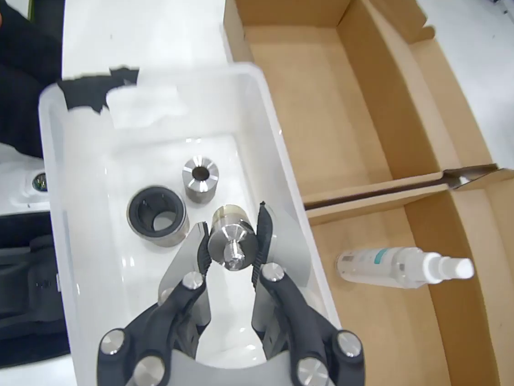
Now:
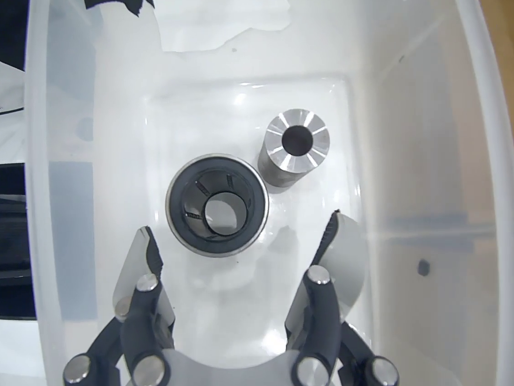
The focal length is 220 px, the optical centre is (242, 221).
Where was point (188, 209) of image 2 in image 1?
[140, 218]
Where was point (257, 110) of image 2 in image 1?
[180, 158]
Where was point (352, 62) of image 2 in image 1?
[233, 125]
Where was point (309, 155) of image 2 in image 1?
[208, 180]
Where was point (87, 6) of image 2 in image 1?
[68, 109]
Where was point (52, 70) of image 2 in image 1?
[57, 149]
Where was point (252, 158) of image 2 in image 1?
[181, 187]
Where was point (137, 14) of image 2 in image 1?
[98, 114]
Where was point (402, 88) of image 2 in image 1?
[253, 139]
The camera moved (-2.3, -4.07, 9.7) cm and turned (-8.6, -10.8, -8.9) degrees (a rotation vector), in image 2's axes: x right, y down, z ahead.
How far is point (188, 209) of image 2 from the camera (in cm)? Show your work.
Match in image 1: (140, 218)
Lens distortion: small
With the camera's turn undone = (140, 218) rotated by (8.6, 10.8, 8.9) degrees = (190, 174)
Parallax in y = 174 - 209 = -35 px
Pixels from centre = 174 - 221 = -47 px
Depth = (focal length × move down - pixels from centre × move ahead) / parallax = (220 × (-4.07) - (-47) × 9.7) / (-35) = (-895.4 - (-455.9)) / (-35) = -439.5 / (-35) = 12.6 cm
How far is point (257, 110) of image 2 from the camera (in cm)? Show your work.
Match in image 1: (180, 158)
Lens distortion: small
With the camera's turn undone = (180, 158) rotated by (8.6, 10.8, 8.9) degrees = (234, 117)
Parallax in x = 234 - 257 = -23 px
Pixels from centre = 234 - 242 = -8 px
Depth = (focal length × move right - pixels from centre × move ahead) / parallax = (220 × (-2.3) - (-8) × 9.7) / (-23) = (-506 - (-77.6)) / (-23) = -428.4 / (-23) = 18.6 cm
